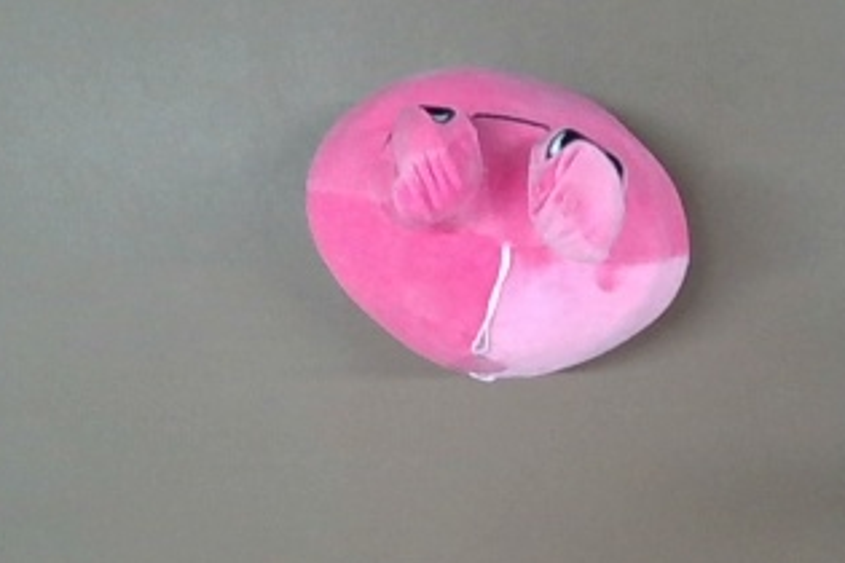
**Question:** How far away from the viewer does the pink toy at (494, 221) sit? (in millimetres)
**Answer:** Approximately 447 mm.

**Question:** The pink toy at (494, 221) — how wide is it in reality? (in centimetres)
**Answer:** I'd estimate 16.5 cm.

